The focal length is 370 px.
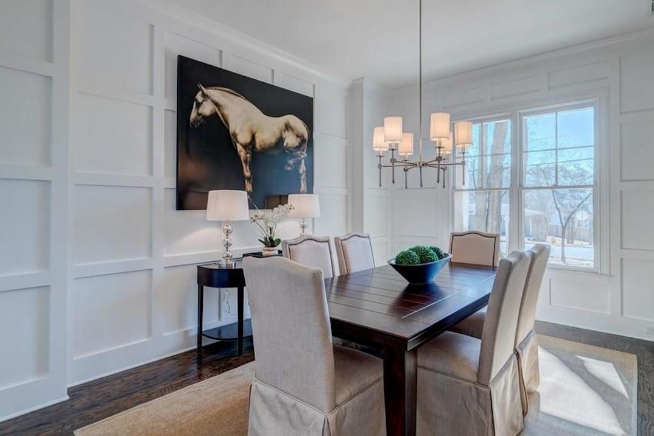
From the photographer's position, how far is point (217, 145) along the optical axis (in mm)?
3400

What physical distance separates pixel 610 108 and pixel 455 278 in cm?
259

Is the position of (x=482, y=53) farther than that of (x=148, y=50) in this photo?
Yes

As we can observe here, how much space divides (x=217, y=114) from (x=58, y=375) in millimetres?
2259

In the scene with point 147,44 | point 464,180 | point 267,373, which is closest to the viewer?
point 267,373

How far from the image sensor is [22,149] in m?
2.34

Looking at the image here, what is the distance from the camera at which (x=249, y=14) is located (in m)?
3.14

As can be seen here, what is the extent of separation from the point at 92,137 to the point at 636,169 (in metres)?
4.70

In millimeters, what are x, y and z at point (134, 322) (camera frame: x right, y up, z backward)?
(-1497, -811, -3005)

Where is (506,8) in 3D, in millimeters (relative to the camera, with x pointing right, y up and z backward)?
(1498, 1746, -2932)

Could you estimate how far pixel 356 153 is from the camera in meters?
4.85

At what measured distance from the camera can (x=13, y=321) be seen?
234 centimetres

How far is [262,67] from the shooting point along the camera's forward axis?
3816 mm

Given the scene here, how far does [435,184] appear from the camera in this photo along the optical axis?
15.7 feet

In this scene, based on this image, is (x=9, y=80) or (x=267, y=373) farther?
(x=9, y=80)

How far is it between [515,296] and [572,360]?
170 cm

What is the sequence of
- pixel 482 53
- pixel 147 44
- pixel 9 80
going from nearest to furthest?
pixel 9 80 < pixel 147 44 < pixel 482 53

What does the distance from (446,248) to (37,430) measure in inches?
164

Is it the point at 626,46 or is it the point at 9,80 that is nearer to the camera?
the point at 9,80

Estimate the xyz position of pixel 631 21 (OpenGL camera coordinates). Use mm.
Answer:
(2730, 1760, -3107)

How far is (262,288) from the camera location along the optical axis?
1651 mm

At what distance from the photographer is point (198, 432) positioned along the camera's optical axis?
2.13 m

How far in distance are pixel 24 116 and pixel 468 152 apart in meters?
4.30
